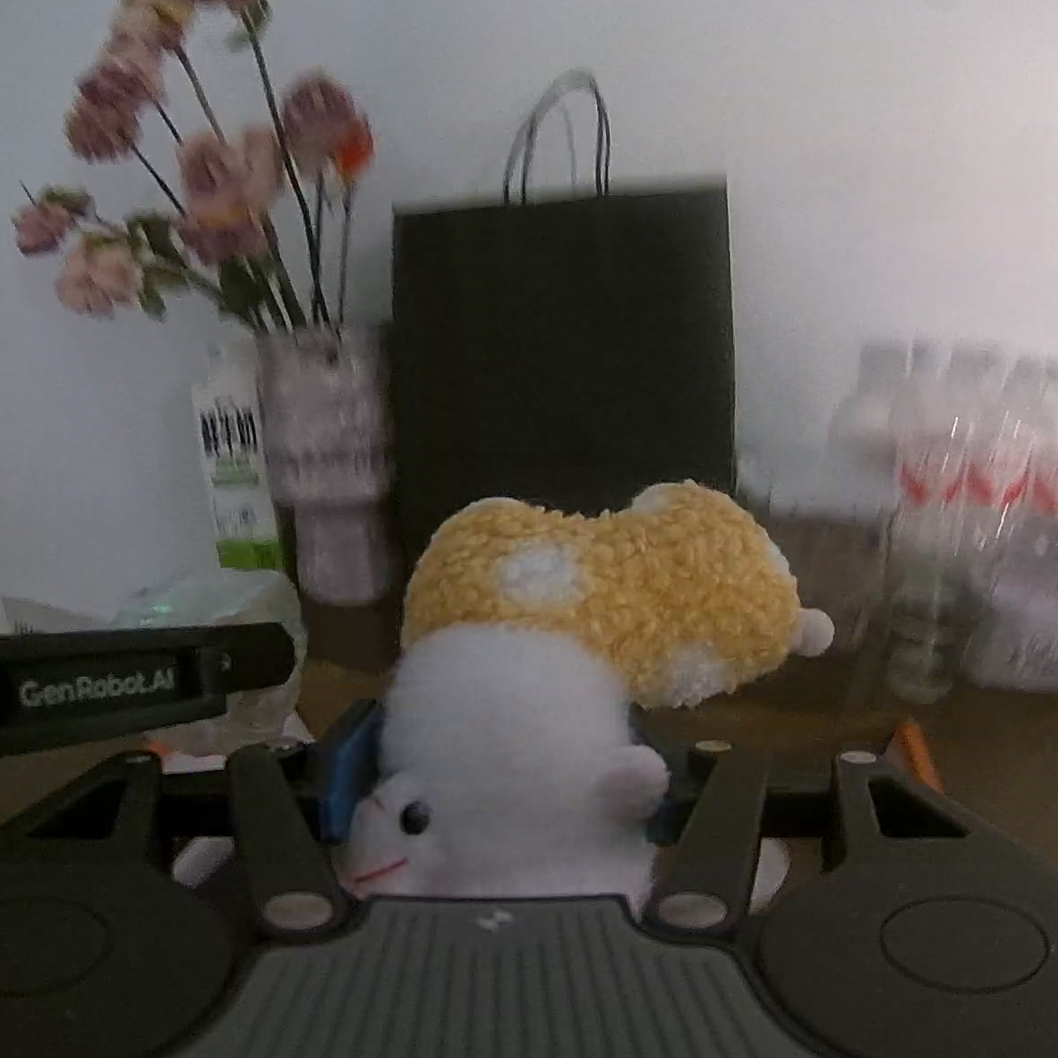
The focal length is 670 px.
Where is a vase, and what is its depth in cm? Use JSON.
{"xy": [318, 378], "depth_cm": 50.5}
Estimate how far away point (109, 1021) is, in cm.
3.6
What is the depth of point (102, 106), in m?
0.333
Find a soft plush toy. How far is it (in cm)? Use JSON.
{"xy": [678, 590], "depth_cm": 14.0}
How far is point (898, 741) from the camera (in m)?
0.251
